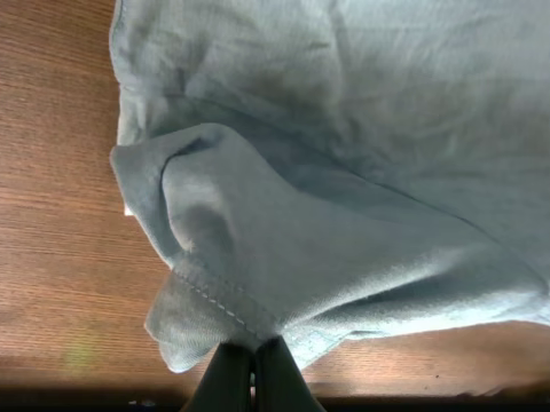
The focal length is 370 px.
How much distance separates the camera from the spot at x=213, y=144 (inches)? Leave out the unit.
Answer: 6.9
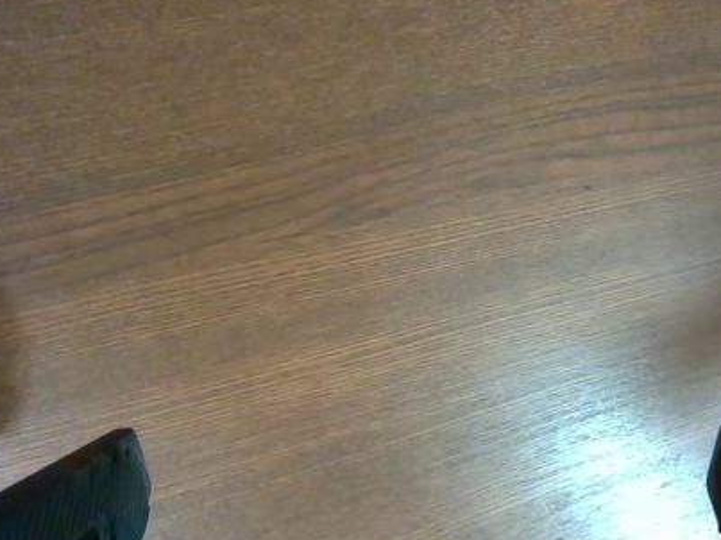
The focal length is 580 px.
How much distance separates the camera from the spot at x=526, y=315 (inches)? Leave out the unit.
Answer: 11.4
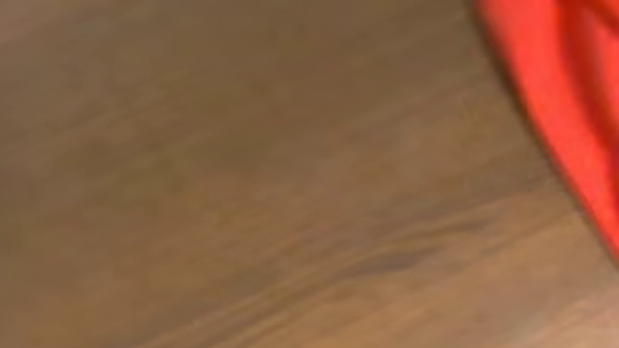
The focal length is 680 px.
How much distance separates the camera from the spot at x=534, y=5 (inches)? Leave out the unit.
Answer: 17.2
